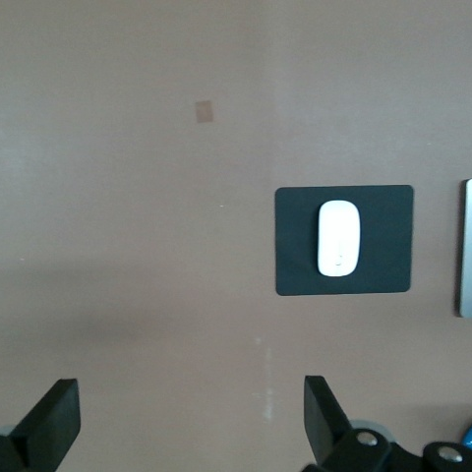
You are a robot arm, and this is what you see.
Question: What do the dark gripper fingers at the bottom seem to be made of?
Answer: Black plastic, it seems

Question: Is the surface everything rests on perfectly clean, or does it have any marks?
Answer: It has smudges and pale scuffs

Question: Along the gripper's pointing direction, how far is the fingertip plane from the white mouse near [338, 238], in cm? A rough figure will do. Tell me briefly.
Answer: 40 centimeters.

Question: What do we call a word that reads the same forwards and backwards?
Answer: A palindrome

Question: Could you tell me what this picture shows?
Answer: A white computer mouse sits on a dark rectangular pad on a plain beige-grey surface, with black gripper fingers at the bottom and part of a silvery object at the right edge.

